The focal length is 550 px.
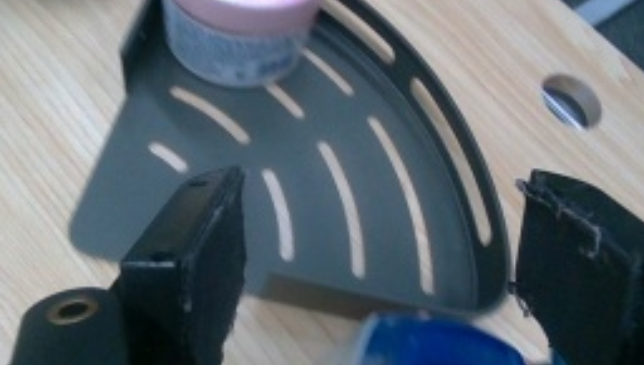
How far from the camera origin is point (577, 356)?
0.275 feet

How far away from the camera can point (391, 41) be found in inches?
13.67

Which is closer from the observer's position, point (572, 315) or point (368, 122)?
point (572, 315)

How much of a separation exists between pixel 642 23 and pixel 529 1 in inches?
53.04

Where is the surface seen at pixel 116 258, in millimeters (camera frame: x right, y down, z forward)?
(-103, 38, 275)

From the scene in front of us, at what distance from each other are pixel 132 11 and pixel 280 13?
11.9cm

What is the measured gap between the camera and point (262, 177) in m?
0.32

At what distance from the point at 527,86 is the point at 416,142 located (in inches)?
4.43

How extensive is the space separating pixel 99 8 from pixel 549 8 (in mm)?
348

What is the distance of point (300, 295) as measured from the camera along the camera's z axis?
0.27 meters

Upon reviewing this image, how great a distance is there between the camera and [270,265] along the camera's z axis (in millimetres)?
292

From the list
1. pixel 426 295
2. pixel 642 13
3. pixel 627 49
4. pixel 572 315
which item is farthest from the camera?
pixel 642 13

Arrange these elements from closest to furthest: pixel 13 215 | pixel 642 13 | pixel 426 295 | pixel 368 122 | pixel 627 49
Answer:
pixel 13 215 → pixel 426 295 → pixel 368 122 → pixel 627 49 → pixel 642 13

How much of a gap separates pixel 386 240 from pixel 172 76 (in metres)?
0.16

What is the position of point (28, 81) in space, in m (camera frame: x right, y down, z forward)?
(-0.167, -0.057, 0.311)

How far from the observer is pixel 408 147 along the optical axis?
35.0 cm

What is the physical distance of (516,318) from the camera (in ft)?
1.01

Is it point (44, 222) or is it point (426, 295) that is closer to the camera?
point (44, 222)

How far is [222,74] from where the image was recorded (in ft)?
1.07

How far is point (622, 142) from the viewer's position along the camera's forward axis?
0.40 m

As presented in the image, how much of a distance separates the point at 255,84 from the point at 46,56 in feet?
0.40

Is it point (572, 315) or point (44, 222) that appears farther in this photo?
point (44, 222)

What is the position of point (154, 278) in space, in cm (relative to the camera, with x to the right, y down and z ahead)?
(-2.1, 1.2, 6.9)
